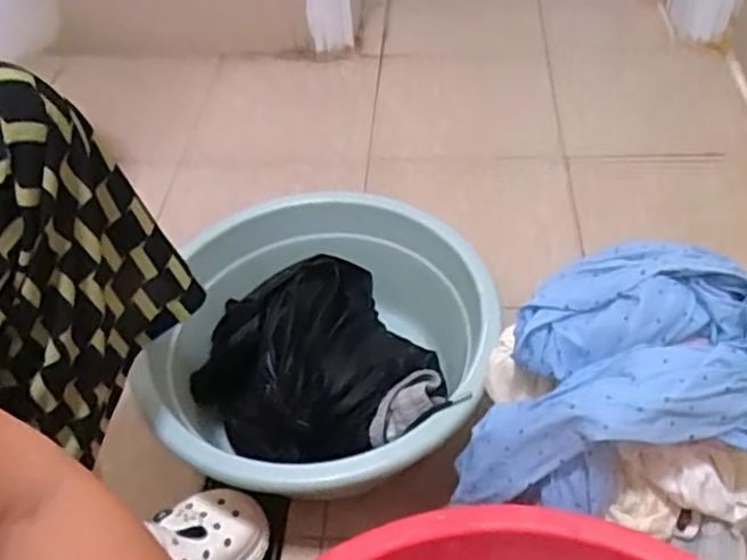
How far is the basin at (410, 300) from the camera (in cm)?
80.5
